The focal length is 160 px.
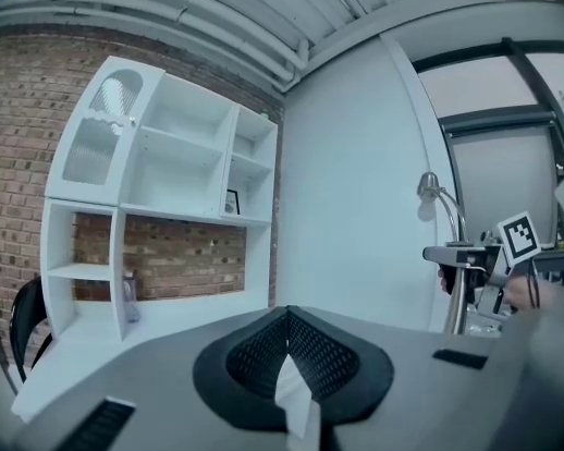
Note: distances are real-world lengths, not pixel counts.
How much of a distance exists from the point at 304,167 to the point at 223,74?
103.2 cm

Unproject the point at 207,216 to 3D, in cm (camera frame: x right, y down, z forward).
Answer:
(-32.1, -3.9, 66.9)

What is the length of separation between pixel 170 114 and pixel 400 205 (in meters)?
1.329

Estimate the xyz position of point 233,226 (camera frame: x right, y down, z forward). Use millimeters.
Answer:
(-323, 4, 1069)

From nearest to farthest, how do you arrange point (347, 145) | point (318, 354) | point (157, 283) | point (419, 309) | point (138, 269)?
1. point (318, 354)
2. point (419, 309)
3. point (138, 269)
4. point (157, 283)
5. point (347, 145)

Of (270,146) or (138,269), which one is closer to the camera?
(138,269)

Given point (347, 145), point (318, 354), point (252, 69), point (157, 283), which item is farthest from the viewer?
point (252, 69)

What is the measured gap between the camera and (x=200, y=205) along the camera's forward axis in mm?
864

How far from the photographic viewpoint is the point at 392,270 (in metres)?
0.701

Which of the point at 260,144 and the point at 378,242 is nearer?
the point at 378,242

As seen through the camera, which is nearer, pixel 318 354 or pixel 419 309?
pixel 318 354

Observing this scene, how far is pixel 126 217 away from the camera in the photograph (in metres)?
0.650

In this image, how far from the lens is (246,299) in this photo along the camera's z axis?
3.274 ft

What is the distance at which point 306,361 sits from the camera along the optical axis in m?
0.079

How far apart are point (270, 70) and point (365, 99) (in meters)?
0.766

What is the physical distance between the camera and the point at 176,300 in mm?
736

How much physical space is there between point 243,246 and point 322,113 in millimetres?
1149

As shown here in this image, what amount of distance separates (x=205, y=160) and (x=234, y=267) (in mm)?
689

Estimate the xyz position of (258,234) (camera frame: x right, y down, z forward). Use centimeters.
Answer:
(-13.9, 5.5, 96.4)

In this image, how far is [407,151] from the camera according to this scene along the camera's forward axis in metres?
0.669

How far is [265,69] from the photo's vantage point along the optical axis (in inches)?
41.33

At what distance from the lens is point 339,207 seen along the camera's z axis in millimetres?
951

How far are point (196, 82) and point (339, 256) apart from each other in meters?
1.534
